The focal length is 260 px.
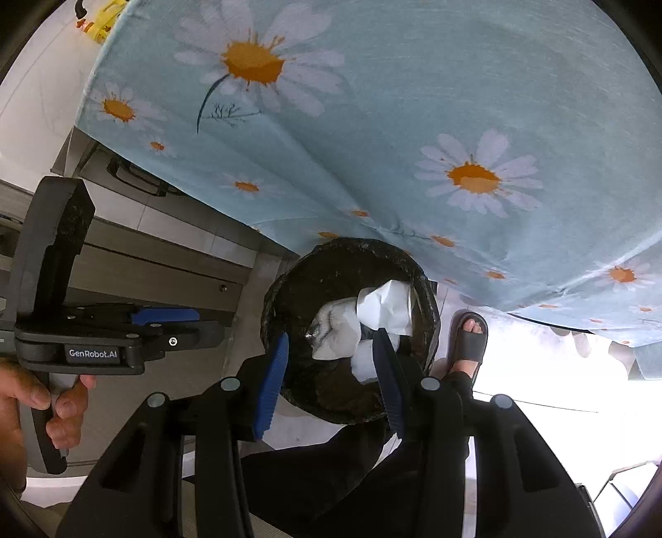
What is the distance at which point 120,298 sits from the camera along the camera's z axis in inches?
22.40

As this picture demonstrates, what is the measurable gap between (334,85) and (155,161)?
0.181 metres

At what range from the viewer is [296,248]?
1.321 feet

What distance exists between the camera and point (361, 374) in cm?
36.0

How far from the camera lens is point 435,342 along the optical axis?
26.9cm

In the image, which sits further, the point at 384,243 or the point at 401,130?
the point at 384,243

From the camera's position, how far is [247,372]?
0.088m

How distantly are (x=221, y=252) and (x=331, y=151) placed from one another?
0.875 meters

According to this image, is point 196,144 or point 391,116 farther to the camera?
point 196,144

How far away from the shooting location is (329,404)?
0.332 metres

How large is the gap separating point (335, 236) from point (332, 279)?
0.085 meters

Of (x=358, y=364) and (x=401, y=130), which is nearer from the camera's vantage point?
(x=401, y=130)

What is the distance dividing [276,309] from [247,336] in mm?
727

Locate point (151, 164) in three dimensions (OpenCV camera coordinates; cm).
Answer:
(-15.5, -9.7, 16.8)

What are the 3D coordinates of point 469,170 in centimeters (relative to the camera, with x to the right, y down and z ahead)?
(5.7, -4.2, 8.5)

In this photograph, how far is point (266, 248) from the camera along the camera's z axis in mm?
1044

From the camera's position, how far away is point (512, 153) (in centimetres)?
6.2

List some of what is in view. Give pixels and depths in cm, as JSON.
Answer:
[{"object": "tablecloth stand grey-beige cabinet fronts", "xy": [137, 265], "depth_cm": 60.2}, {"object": "dark handle", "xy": [137, 179], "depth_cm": 27.4}, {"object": "light-blue tablecloth", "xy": [413, 123], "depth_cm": 7.3}]
